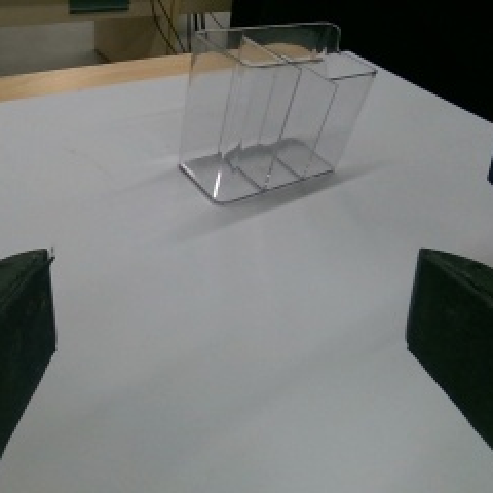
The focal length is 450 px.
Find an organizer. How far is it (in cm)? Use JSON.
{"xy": [276, 87], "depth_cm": 27.0}
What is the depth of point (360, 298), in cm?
26.9
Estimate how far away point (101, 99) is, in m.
0.41
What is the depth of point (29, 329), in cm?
8.4
